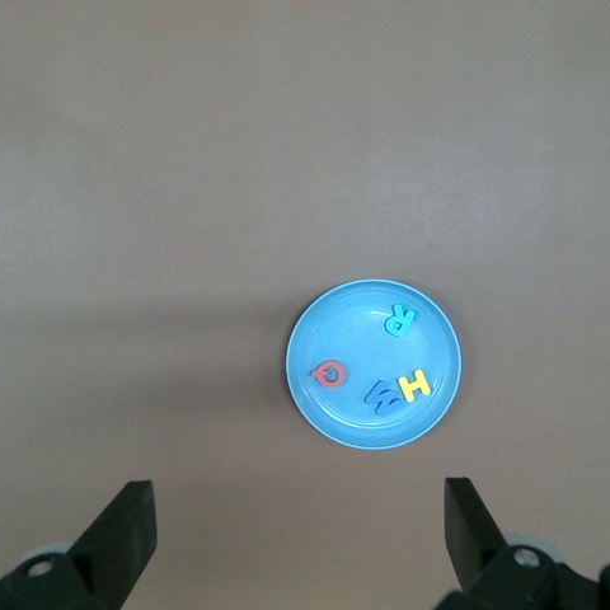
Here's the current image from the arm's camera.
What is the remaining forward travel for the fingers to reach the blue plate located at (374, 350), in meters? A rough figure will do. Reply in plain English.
Looking down the gripper's axis, the fingertips are behind the blue plate located at (374, 350) by 0.41 m.
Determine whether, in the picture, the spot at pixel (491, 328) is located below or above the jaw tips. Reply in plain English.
In the picture, the spot at pixel (491, 328) is above the jaw tips.
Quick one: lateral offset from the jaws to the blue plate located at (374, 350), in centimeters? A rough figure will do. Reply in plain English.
Laterally, the blue plate located at (374, 350) lies away from the gripper tips by 6 cm right.
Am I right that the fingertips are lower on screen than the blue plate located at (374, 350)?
Yes.
